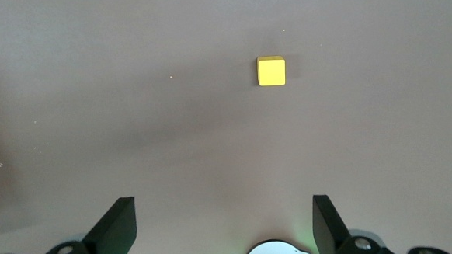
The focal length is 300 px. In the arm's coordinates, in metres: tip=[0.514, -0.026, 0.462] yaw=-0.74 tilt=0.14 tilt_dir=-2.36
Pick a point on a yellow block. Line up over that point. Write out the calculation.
Yellow block: pixel (270, 65)
Where the gripper would land: (238, 63)
Gap right in the image ≈ 0.062 m
Gap up in the image ≈ 0.003 m
Image right, in the arm's axes = (cos(yaw), sin(yaw)) = (cos(-0.74), sin(-0.74)) = (0.738, -0.674)
Image up, in the arm's axes = (-sin(yaw), cos(yaw)) = (0.674, 0.738)
Move = gap right × image right + gap up × image up = 0.062 × (0.738, -0.674) + 0.003 × (0.674, 0.738) = (0.048, -0.040) m
New position = tip + move = (0.514, -0.026) + (0.048, -0.040) = (0.562, -0.066) m
Length of the move = √(0.048² + (-0.040)²) = 0.062 m
Lined up to begin with (within 0.02 m)? 0.062 ≥ 0.02, so no
